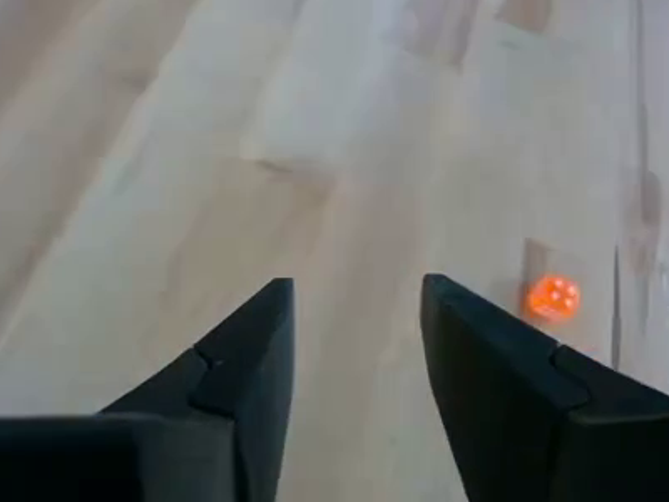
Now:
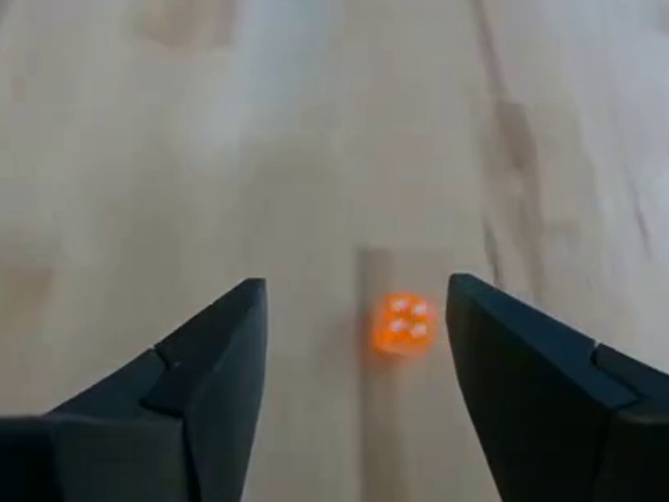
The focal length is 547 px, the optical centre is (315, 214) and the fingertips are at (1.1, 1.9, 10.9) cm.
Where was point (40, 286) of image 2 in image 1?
[319, 201]
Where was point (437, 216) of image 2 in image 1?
[584, 233]
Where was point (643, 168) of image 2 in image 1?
out of view
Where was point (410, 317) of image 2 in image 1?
[564, 292]
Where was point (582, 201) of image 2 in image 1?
out of view
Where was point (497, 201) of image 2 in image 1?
[626, 238]
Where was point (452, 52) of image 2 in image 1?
[615, 122]
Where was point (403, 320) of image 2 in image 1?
[558, 293]
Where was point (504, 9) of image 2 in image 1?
[659, 100]
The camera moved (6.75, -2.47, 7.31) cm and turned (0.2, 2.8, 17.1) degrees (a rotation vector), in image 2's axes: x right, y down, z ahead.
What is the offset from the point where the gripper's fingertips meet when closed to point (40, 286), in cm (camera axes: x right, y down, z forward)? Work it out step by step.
Same point in image 1: (319, 201)
Lens distortion: small
With the camera's turn undone = (319, 201) rotated by (-0.2, -2.8, -17.1) degrees = (289, 206)
Disparity in x = 289 - 40 = 249 px
Pixels from centre = 289 - 315 = -26 px
Depth = (focal length * move right - pixels from centre * move ahead) / disparity = (547 * 6.75 - (-26) * 7.31) / 249 = (3692.25 - (-190.06)) / 249 = 3882.31 / 249 = 15.6 cm
Right of the camera = (x - centre x) * depth / focal length = (40 - 315) * 15.6 / 547 = -7.8 cm
Down from the camera = (y - centre y) * depth / focal length = (286 - 214) * 15.6 / 547 = 2.1 cm
From the fingertips = (right, down, depth) - fingertips = (-7.8, 2.1, 15.6) - (1.1, 1.9, 10.9) = (-8.9, 0.2, 4.7) cm
Between the fingers? no
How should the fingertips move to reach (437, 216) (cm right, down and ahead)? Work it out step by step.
Same point in image 1: (584, 233)
Lens distortion: small
With the camera's turn undone = (584, 233) rotated by (-0.2, -2.8, -17.1) degrees = (546, 160)
Disparity in x = 546 - 437 = 109 px
Pixels from centre = 546 - 315 = 231 px
Depth = (focal length * move right - pixels from centre * move ahead) / disparity = (547 * 6.75 - 231 * 7.31) / 109 = (3692.25 - 1688.61) / 109 = 2003.64 / 109 = 18.4 cm
Right of the camera = (x - centre x) * depth / focal length = (437 - 315) * 18.4 / 547 = 4.1 cm
Down from the camera = (y - centre y) * depth / focal length = (216 - 214) * 18.4 / 547 = 0.1 cm
From the fingertips = (right, down, depth) - fingertips = (4.1, 0.1, 18.4) - (1.1, 1.9, 10.9) = (3.0, -1.8, 7.5) cm
Between the fingers? no
